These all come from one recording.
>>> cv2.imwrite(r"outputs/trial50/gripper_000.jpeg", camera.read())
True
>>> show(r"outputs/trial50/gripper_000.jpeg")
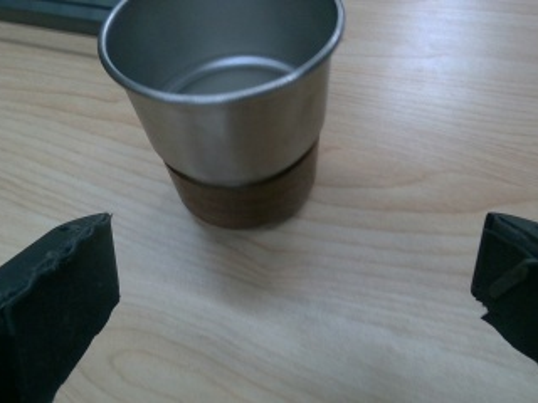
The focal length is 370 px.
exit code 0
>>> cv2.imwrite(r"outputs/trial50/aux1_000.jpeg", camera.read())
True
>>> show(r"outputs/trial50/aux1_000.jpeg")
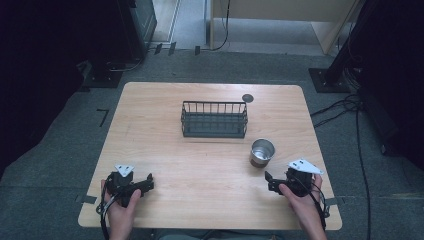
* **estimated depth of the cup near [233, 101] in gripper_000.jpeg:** 9.7 cm.
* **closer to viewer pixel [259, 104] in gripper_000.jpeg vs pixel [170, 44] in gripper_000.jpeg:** Pixel [259, 104] in gripper_000.jpeg.
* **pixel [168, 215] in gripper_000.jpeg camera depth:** 17.8 cm.
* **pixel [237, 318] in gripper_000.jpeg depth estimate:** 14.9 cm.
